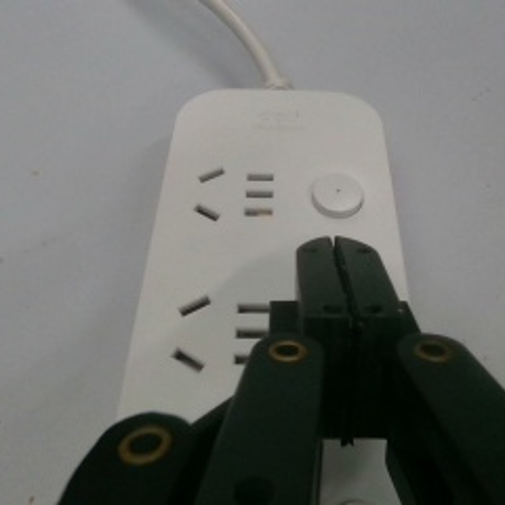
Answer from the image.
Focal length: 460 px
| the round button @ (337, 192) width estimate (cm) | 1.4 |
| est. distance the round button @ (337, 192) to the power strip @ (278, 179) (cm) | 1.8 |
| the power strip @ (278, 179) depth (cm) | 13.4 |
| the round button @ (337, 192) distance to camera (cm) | 13.0 |
